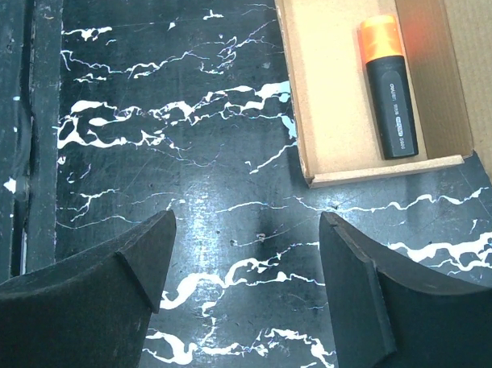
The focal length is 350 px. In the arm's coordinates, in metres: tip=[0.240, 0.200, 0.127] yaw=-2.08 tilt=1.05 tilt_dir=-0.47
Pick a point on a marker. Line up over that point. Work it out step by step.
Marker: at (381, 46)
Spot straight below the gripper: (261, 227)
Gap right in the picture: about 0.089 m
Gap up in the picture: about 0.128 m
Picture right, in the arm's axes = (cos(yaw), sin(yaw)) = (cos(-2.08), sin(-2.08)) = (-0.487, -0.873)
Picture up, in the arm's axes = (-sin(yaw), cos(yaw)) = (0.873, -0.487)
Move = gap right * picture right + gap up * picture up = 0.089 * (-0.487, -0.873) + 0.128 * (0.873, -0.487) = (0.068, -0.140) m
New position = tip + move = (0.240, 0.200) + (0.068, -0.140) = (0.308, 0.060) m
Length of the move = sqrt(0.068^2 + (-0.140)^2) = 0.156 m
Lined up to begin with (within 0.02 m)? 0.156 >= 0.02, so no
